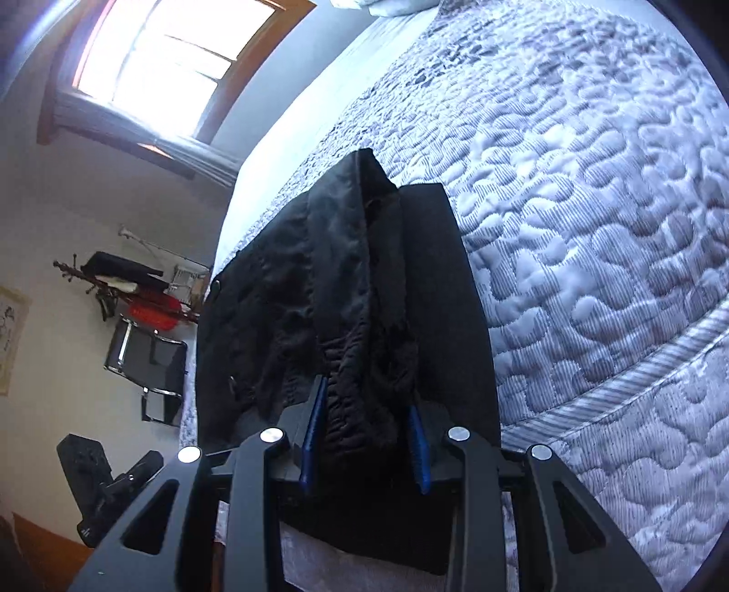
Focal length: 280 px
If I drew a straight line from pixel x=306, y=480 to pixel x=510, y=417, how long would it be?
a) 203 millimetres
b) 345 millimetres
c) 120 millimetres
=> c) 120 millimetres
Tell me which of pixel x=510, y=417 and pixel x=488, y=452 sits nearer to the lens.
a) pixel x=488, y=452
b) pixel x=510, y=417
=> a) pixel x=488, y=452
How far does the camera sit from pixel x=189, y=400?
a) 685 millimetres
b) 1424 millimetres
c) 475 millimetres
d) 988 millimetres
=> a) 685 millimetres
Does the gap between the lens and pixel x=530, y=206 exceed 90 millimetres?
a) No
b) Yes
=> b) Yes
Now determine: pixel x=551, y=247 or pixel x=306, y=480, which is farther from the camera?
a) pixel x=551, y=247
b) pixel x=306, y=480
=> a) pixel x=551, y=247
